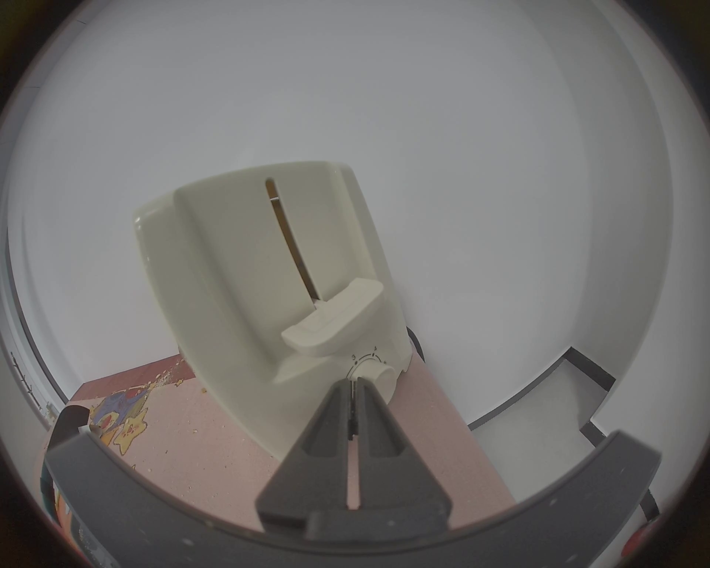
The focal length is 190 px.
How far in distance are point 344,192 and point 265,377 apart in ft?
0.314

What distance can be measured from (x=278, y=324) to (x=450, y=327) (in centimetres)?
37.0

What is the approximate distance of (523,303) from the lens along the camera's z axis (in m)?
0.376

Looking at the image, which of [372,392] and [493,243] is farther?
[493,243]

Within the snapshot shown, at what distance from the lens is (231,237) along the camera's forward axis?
0.204 ft

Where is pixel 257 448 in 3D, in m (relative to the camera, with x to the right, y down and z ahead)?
(-0.075, 0.129, 0.109)

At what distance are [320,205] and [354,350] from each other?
0.248 feet

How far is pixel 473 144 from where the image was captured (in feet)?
0.855

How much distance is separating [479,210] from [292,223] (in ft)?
1.159

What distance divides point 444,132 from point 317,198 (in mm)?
312

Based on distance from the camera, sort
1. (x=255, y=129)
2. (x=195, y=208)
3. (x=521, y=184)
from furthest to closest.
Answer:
(x=521, y=184) > (x=255, y=129) > (x=195, y=208)

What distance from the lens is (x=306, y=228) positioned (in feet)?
0.279

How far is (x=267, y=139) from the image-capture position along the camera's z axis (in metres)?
0.220

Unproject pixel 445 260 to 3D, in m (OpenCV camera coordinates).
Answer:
(0.158, -0.040, 0.316)

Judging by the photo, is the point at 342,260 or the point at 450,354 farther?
the point at 450,354

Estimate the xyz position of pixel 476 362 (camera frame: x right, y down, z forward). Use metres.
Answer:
(0.304, 0.199, 0.410)

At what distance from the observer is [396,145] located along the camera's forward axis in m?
0.250

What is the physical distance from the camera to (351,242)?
0.337ft

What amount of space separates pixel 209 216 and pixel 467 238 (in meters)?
0.366

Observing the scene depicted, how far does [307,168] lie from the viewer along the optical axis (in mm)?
82

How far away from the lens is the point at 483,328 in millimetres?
378

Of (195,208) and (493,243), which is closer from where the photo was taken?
(195,208)

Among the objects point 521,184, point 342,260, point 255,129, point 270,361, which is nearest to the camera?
point 270,361
